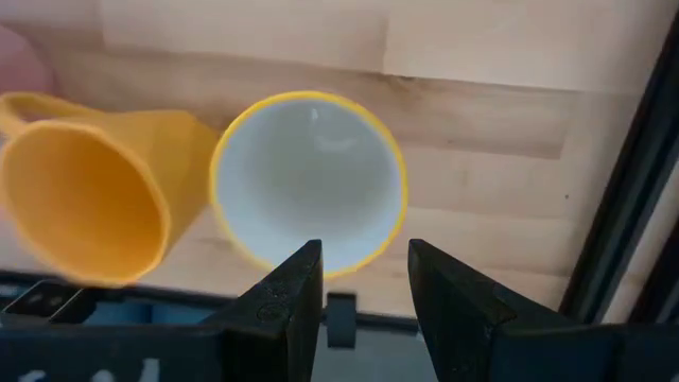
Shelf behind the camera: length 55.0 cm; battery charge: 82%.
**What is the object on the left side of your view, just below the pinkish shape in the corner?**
A yellow-orange mug

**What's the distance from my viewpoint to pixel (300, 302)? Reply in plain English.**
The camera is 6.9 cm from pixel (300, 302).

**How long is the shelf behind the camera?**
The shelf behind the camera is 55.0 cm long.

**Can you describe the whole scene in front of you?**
My two black gripper fingers reach in from the bottom towards a round, white-lined vessel with a yellow rim on a light wooden surface. A yellow-orange mug lies to its left with its opening facing me, and part of a pinkish object shows at the top left. Black bars or edges run along the right side and the bottom of the surface.

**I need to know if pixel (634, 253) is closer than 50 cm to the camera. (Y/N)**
Y

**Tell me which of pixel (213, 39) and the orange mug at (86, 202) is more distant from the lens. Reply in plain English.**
Pixel (213, 39) is more distant.

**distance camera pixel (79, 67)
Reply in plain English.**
23.5 cm from the camera.

